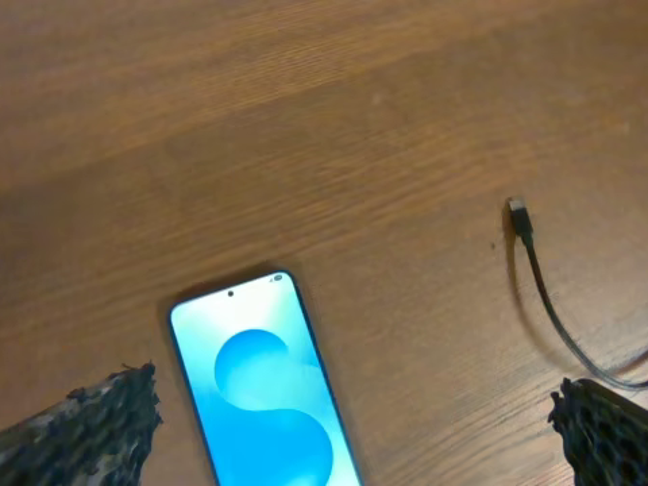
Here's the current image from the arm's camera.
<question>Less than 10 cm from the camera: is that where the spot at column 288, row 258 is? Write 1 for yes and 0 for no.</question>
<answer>0</answer>
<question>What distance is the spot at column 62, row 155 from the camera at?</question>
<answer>approx. 28.1 cm</answer>
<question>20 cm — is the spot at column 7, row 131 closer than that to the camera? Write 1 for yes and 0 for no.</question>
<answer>0</answer>
